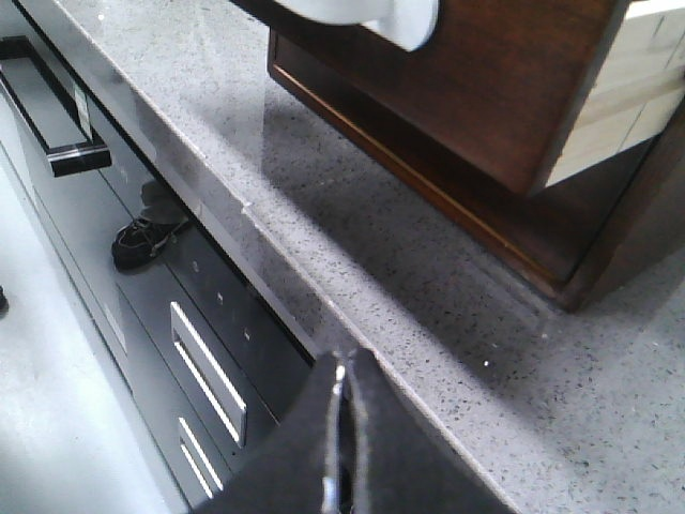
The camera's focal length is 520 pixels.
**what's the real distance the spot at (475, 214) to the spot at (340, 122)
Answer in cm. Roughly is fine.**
Roughly 14 cm

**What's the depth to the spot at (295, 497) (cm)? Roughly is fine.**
Roughly 6 cm

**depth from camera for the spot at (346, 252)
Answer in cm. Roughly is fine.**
Roughly 32 cm

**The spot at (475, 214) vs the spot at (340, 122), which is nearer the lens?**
The spot at (475, 214)

